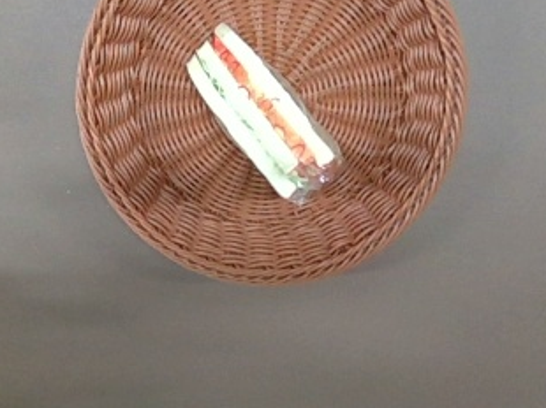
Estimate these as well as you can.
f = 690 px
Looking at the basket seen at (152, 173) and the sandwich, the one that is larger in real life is the basket.
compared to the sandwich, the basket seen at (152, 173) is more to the left in this shot.
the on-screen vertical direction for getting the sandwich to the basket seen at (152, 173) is down
